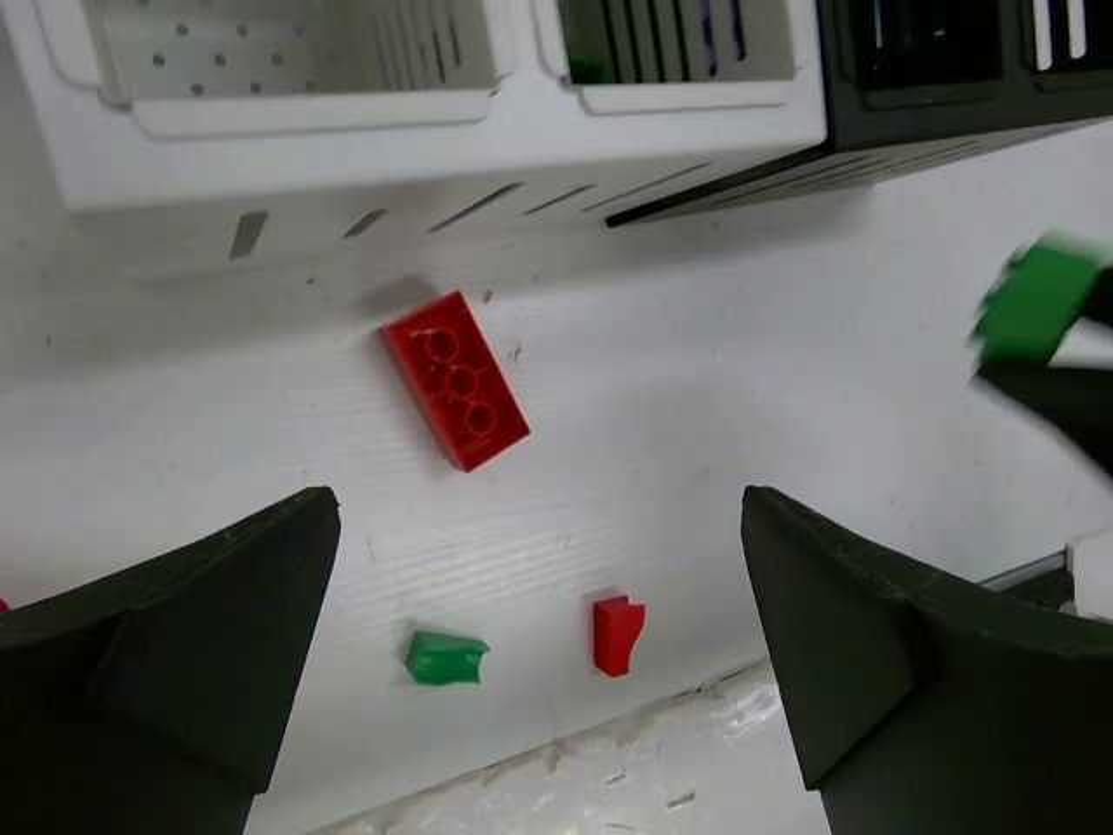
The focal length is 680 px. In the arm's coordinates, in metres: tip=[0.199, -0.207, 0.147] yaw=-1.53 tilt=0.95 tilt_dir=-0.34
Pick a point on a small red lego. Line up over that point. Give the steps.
Small red lego: pixel (439, 347)
Spot straight below the gripper: (387, 459)
Gap right in the image ≈ 0.016 m
Gap up in the image ≈ 0.043 m
Image right, in the arm's axes = (cos(yaw), sin(yaw)) = (cos(-1.53), sin(-1.53)) = (0.041, -0.999)
Image up, in the arm's axes = (-sin(yaw), cos(yaw)) = (0.999, 0.041)
Move = gap right × image right + gap up × image up = 0.016 × (0.041, -0.999) + 0.043 × (0.999, 0.041) = (0.044, -0.014) m
Goal = tip + move = (0.199, -0.207) + (0.044, -0.014) = (0.243, -0.221) m
Distance to move = √(0.044² + (-0.014)²) = 0.046 m
Lined up before moving (within 0.02 m)? 0.046 ≥ 0.02, so no
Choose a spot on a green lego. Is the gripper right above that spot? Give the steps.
Green lego: pixel (442, 660)
Spot straight below the gripper: (387, 459)
Gap right in the image ≈ 0.020 m
Gap up in the image ≈ -0.083 m
Image right, in the arm's axes = (cos(yaw), sin(yaw)) = (cos(-1.53), sin(-1.53)) = (0.041, -0.999)
Image up, in the arm's axes = (-sin(yaw), cos(yaw)) = (0.999, 0.041)
Move = gap right × image right + gap up × image up = 0.020 × (0.041, -0.999) + (-0.083) × (0.999, 0.041) = (-0.082, -0.023) m
Goal = tip + move = (0.199, -0.207) + (-0.082, -0.023) = (0.117, -0.230) m
Distance to move = √((-0.082)² + (-0.023)²) = 0.085 m
Lined up (within 0.02 m)? 0.085 ≥ 0.02, so no
